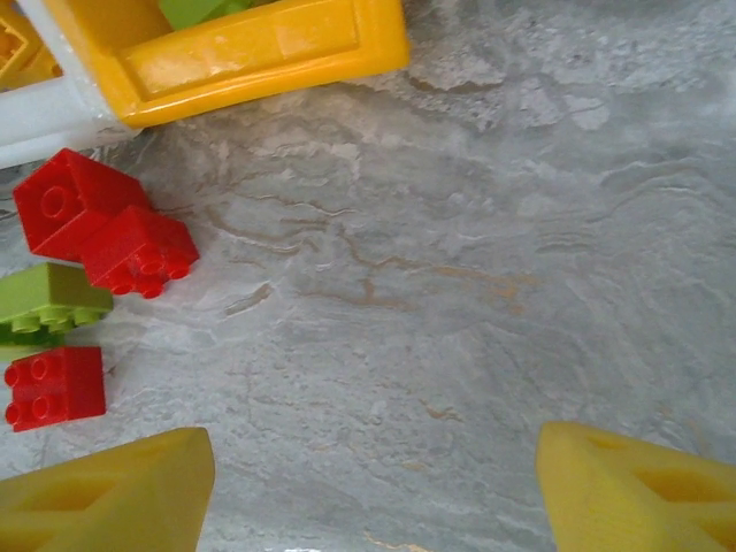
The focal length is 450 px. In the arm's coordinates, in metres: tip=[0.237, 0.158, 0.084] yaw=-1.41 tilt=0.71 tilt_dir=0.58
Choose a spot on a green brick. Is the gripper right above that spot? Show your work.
Green brick: at (46, 301)
Where the gripper would land: (439, 412)
Offset right in the picture ≈ -0.153 m
Offset up in the picture ≈ 0.045 m
Picture right, in the arm's axes = (cos(yaw), sin(yaw)) = (cos(-1.41), sin(-1.41)) = (0.160, -0.987)
Picture up, in the arm's axes = (-sin(yaw), cos(yaw)) = (0.987, 0.160)
Move = offset right · picture right + offset up · picture up = -0.153 · (0.160, -0.987) + 0.045 · (0.987, 0.160) = (0.020, 0.158) m
Target = tip + move = (0.237, 0.158) + (0.020, 0.158) = (0.257, 0.316) m
Distance to move = √(0.020² + 0.158²) = 0.159 m
Lined up (within 0.02 m)? 0.159 ≥ 0.02, so no
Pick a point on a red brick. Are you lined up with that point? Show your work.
Red brick: at (52, 388)
Where the gripper would land: (439, 412)
Offset right in the picture ≈ -0.161 m
Offset up in the picture ≈ 0.010 m
Picture right, in the arm's axes = (cos(yaw), sin(yaw)) = (cos(-1.41), sin(-1.41)) = (0.160, -0.987)
Picture up, in the arm's axes = (-sin(yaw), cos(yaw)) = (0.987, 0.160)
Move = offset right · picture right + offset up · picture up = -0.161 · (0.160, -0.987) + 0.010 · (0.987, 0.160) = (-0.016, 0.161) m
Target = tip + move = (0.237, 0.158) + (-0.016, 0.161) = (0.221, 0.319) m
Distance to move = √((-0.016)² + 0.161²) = 0.162 m
Lined up (within 0.02 m)? 0.162 ≥ 0.02, so no
